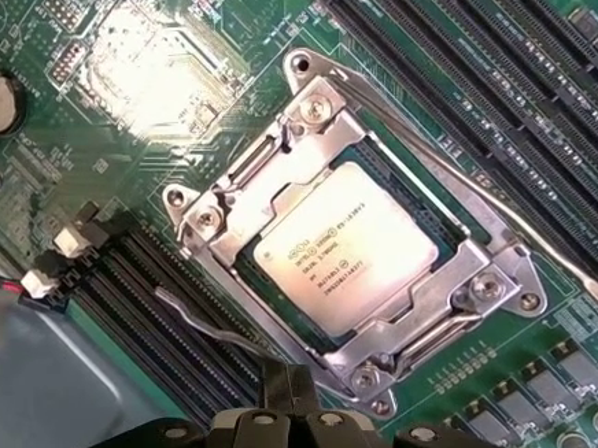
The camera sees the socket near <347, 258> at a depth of 16.0 cm.
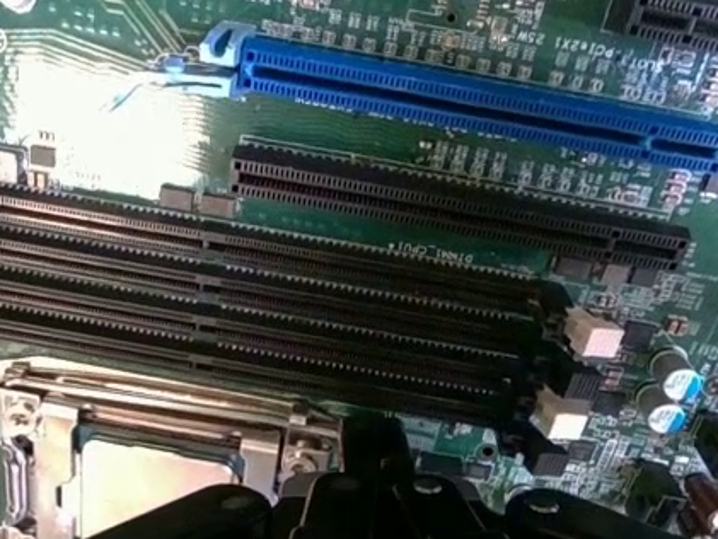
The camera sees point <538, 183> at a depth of 13.9 cm.
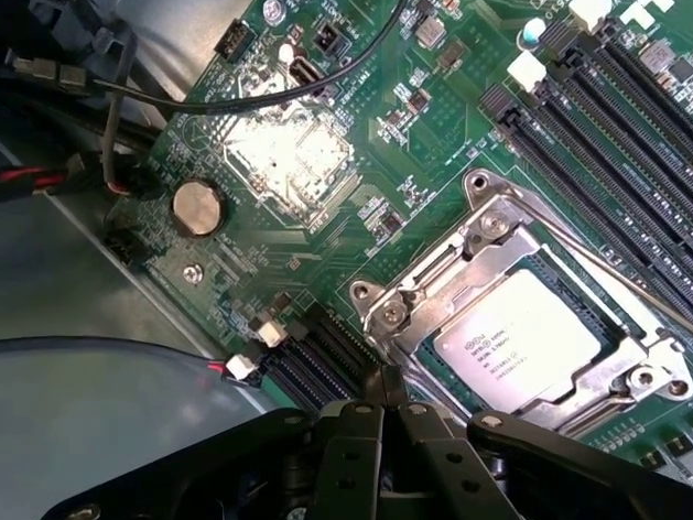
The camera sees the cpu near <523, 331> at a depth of 14.3 cm.
